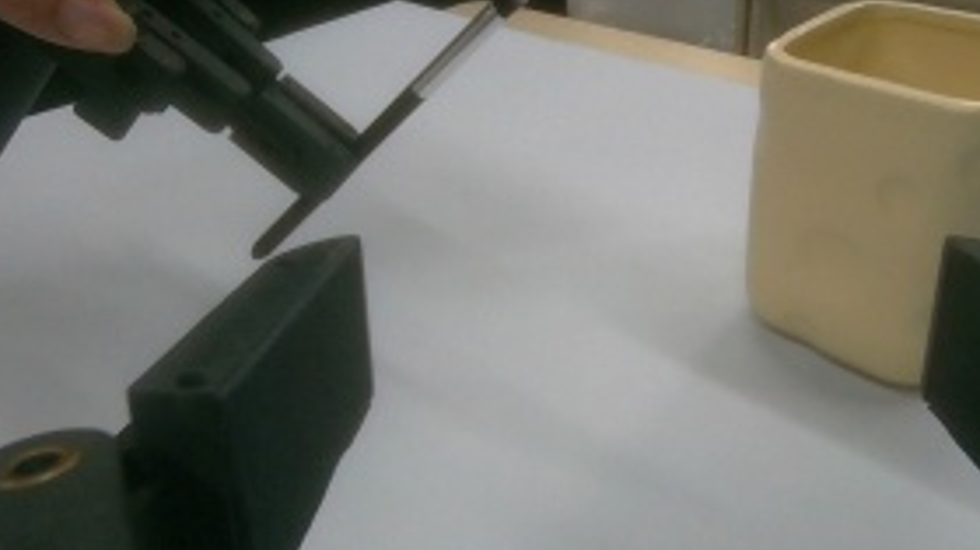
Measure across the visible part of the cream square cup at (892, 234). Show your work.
Real span: about 13.3 cm
Endpoints: (869, 372), (932, 10)
Span in pixels = sqrt((932 - 869)^2 + (372 - 10)^2) = 367 px
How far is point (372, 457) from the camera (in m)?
0.259
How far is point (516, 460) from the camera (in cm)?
25.5
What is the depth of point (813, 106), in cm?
23.9
